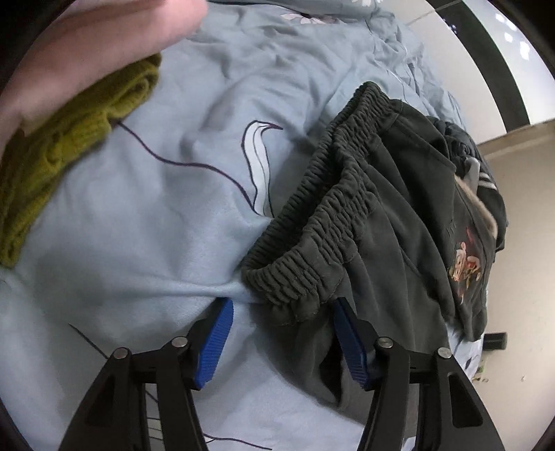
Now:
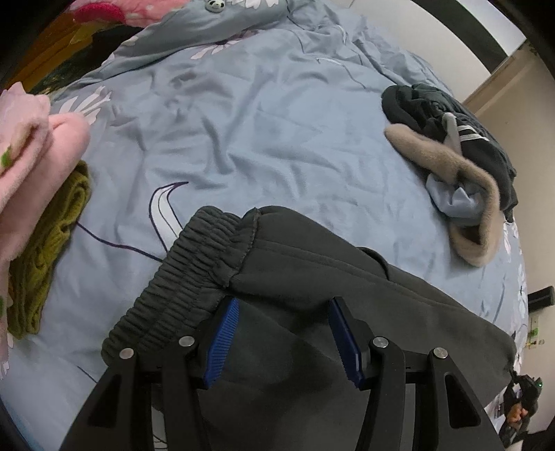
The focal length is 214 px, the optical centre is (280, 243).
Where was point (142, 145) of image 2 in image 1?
[226, 72]
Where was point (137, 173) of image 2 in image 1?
[220, 96]
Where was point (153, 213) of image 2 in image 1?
[246, 143]
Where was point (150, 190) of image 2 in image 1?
[246, 118]
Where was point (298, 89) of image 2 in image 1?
hidden
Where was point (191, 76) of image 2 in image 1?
[291, 33]
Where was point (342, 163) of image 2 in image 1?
hidden
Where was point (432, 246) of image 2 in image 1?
hidden
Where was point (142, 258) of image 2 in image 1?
[226, 190]
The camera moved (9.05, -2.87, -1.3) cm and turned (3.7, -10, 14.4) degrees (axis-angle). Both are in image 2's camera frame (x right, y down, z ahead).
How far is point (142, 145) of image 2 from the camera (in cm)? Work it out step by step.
In image 1: (226, 72)
Lens distortion: too large to triangulate
Depth: about 17.5 cm
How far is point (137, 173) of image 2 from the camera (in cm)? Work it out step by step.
In image 1: (220, 96)
Lens distortion: too large to triangulate
Depth: about 16.6 cm
